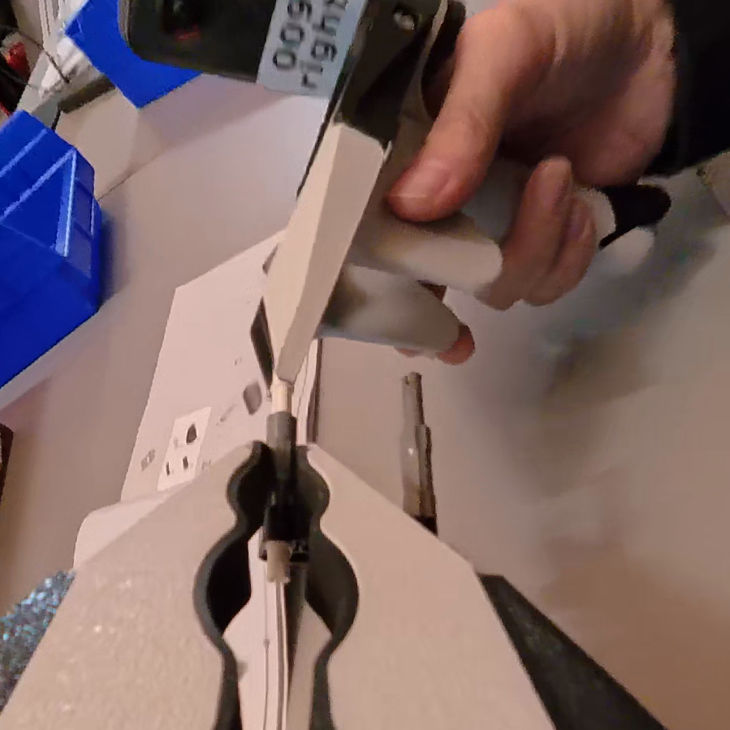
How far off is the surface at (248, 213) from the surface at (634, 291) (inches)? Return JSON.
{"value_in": 11.7}
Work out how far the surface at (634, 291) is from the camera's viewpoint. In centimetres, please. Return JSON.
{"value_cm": 28.6}
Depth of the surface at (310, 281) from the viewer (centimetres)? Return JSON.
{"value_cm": 16.2}
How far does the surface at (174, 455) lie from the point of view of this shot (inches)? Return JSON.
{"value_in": 14.1}
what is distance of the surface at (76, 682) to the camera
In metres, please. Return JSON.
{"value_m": 0.068}
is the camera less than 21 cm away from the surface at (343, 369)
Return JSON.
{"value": false}
